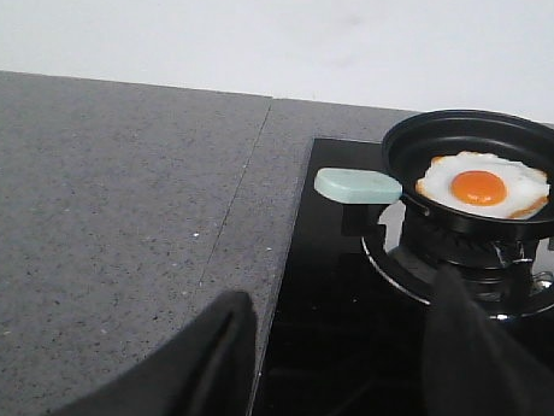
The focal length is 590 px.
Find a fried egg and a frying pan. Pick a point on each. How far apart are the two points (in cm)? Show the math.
Fried egg: at (479, 183), depth ≈ 44.2 cm
Frying pan: at (426, 135), depth ≈ 50.2 cm
Offset across the image ≈ 5.3 cm
Depth offset = 50.2 - 44.2 = 6.0 cm
Straight-line distance = sqrt(offset across the image^2 + depth offset^2) = sqrt(5.3^2 + 6.0^2) = 8.0 cm
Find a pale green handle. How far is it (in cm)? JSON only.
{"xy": [343, 186], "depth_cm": 34.7}
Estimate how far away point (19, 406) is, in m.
0.349
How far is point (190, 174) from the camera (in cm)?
56.7
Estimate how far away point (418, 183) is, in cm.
44.4
